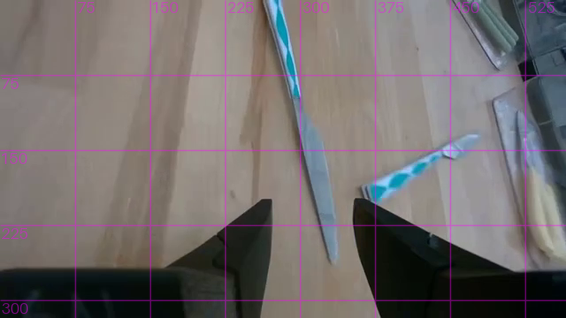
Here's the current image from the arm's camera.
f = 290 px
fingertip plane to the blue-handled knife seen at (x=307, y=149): 0.085 m
